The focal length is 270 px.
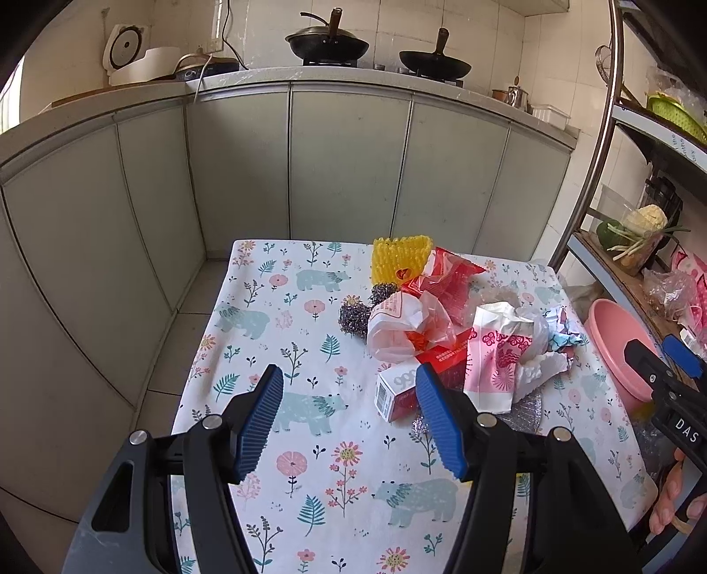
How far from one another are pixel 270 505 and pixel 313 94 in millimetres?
952

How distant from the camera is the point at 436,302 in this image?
214 millimetres

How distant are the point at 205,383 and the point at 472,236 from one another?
1.147 m

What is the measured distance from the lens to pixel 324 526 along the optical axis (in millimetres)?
138

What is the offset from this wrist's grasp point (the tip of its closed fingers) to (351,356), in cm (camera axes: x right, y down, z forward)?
(0.0, 1.7, 12.2)

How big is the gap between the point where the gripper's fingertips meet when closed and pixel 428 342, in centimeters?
10.2

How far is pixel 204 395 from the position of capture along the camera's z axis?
0.199 meters

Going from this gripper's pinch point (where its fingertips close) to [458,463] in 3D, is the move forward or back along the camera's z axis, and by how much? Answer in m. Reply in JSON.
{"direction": "back", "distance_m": 0.067}

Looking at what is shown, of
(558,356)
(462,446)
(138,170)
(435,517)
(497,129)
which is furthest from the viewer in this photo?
(497,129)

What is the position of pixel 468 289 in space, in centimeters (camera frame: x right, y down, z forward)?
(15.7, -1.5, 34.3)

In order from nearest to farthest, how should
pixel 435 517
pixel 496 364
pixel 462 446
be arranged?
pixel 462 446, pixel 435 517, pixel 496 364

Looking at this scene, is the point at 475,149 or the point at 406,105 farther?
the point at 475,149

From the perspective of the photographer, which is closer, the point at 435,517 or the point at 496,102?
the point at 435,517

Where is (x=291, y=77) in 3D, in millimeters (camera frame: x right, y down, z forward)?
(-183, -685, 614)

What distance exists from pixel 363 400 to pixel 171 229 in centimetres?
85.8

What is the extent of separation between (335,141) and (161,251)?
26.04 inches

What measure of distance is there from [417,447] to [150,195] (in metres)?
0.849

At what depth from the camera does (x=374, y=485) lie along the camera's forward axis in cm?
16.6

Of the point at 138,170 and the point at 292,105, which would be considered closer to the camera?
the point at 138,170

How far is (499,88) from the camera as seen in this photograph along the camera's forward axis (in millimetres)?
993

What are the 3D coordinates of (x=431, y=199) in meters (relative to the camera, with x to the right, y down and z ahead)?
(0.303, -0.386, 0.959)

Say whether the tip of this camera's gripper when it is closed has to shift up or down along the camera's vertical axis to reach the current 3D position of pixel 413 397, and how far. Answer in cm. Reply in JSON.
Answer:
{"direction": "down", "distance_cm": 3.8}

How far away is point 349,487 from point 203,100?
40.92 inches

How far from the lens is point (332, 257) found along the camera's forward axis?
353 mm

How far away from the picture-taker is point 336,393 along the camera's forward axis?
0.223 m

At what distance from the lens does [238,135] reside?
734 mm

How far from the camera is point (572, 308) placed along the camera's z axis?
32.3cm
